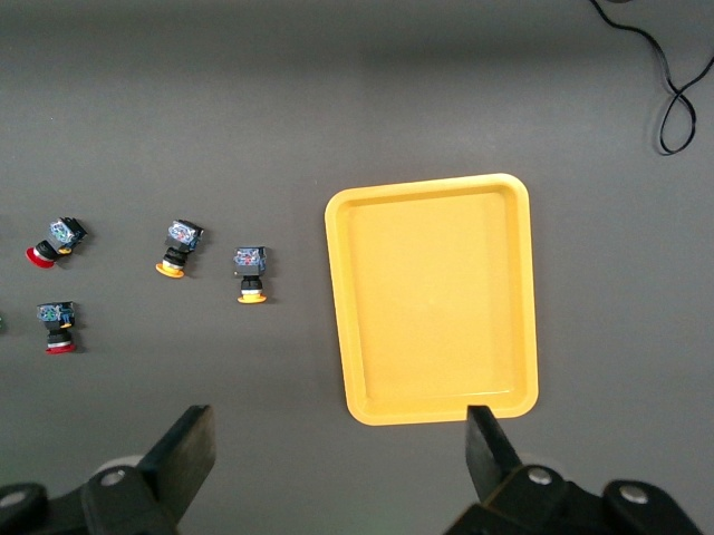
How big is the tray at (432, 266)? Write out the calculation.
Physical size ≈ 33.4 cm
Edges: (424, 182), (444, 421)
Size in pixels = √((444 − 424)² + (421 − 182)²) = 240 px
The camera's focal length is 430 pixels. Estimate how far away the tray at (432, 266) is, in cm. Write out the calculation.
Distance from the camera = focal length × physical size / size in pixels = 430 × 33.4 / 240 = 59.8 cm
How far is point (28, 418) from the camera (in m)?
0.698
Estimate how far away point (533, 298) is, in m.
0.571
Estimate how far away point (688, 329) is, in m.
0.583
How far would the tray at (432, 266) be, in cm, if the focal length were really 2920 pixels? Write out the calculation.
Distance from the camera = focal length × physical size / size in pixels = 2920 × 33.4 / 240 = 406.4 cm
